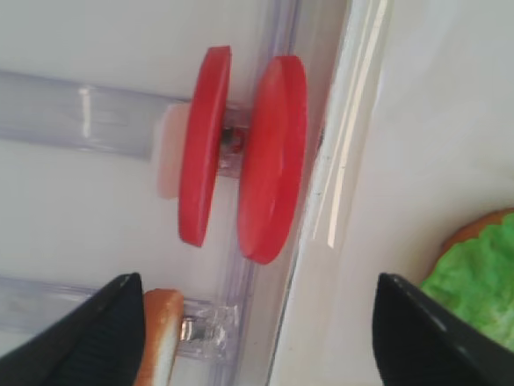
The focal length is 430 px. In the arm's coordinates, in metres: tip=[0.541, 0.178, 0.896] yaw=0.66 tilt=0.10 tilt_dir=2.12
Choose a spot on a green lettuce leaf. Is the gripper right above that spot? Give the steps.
Green lettuce leaf: pixel (483, 280)
Spot straight below the gripper: (255, 240)
Gap right in the image ≈ 0.119 m
Gap up in the image ≈ -0.047 m
Image right, in the arm's axes = (cos(yaw), sin(yaw)) = (cos(0.66), sin(0.66)) = (0.790, 0.613)
Image up, in the arm's axes = (-sin(yaw), cos(yaw)) = (-0.613, 0.790)
Move = gap right × image right + gap up × image up = 0.119 × (0.790, 0.613) + (-0.047) × (-0.613, 0.790) = (0.123, 0.036) m
Target = tip + move = (0.541, 0.178) + (0.123, 0.036) = (0.664, 0.214) m
Length of the move = √(0.123² + 0.036²) = 0.128 m
Lined up (within 0.02 m)? 0.128 ≥ 0.02, so no
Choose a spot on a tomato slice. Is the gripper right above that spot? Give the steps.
Tomato slice: pixel (274, 153)
Spot straight below the gripper: (255, 240)
Gap right in the image ≈ 0.006 m
Gap up in the image ≈ 0.032 m
Image right, in the arm's axes = (cos(yaw), sin(yaw)) = (cos(0.66), sin(0.66)) = (0.790, 0.613)
Image up, in the arm's axes = (-sin(yaw), cos(yaw)) = (-0.613, 0.790)
Move = gap right × image right + gap up × image up = 0.006 × (0.790, 0.613) + 0.032 × (-0.613, 0.790) = (-0.015, 0.029) m
Target = tip + move = (0.541, 0.178) + (-0.015, 0.029) = (0.526, 0.207) m
Length of the move = √((-0.015)² + 0.029²) = 0.033 m
Lined up (within 0.02 m)? 0.033 ≥ 0.02, so no
